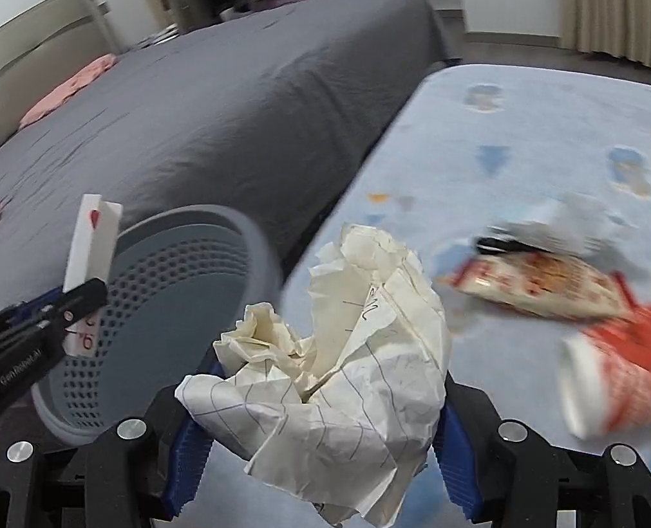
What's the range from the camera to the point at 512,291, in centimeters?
About 22.6 cm from the camera.
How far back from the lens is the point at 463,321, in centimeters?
It's about 24.5 cm away.
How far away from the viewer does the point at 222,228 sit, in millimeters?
About 380 mm.
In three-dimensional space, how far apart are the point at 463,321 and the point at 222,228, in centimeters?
Around 24.5 cm, point to point.
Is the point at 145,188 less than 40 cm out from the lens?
No.
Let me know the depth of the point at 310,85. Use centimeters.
About 68.8 cm from the camera.
